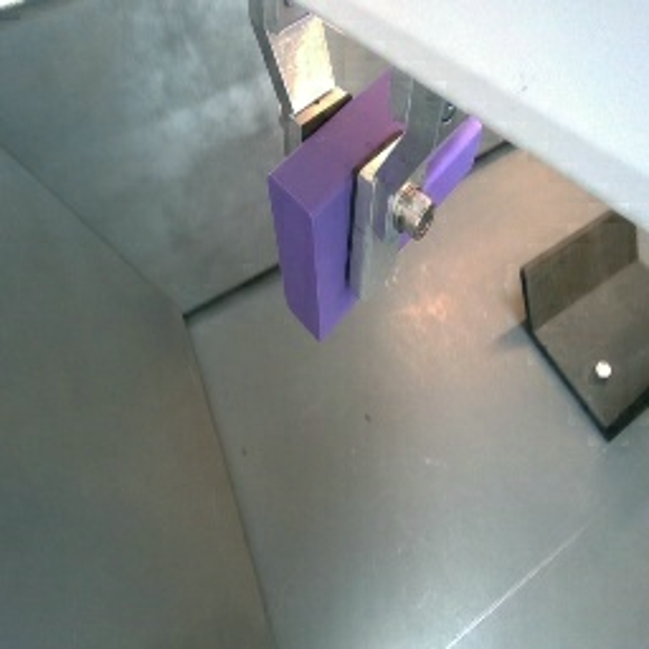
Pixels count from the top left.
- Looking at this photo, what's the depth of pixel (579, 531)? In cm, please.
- The depth is 25.6 cm.
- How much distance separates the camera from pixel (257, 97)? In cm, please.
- Close to 33.5 cm.
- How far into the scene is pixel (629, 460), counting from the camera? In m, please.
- Approximately 0.274 m.
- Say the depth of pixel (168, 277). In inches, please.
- 13.1 in, roughly.
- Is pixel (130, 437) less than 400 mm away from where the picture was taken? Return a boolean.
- True
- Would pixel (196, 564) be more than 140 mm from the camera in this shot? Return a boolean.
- True
